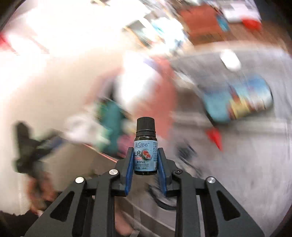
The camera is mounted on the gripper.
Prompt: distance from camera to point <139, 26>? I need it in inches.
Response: about 25.4 in

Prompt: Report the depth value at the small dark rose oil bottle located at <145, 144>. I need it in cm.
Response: about 10.6 cm

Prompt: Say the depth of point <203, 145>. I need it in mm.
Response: about 267 mm

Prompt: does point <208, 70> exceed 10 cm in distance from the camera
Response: yes

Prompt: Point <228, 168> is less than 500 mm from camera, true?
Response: yes

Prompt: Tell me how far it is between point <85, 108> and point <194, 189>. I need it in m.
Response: about 0.547 m

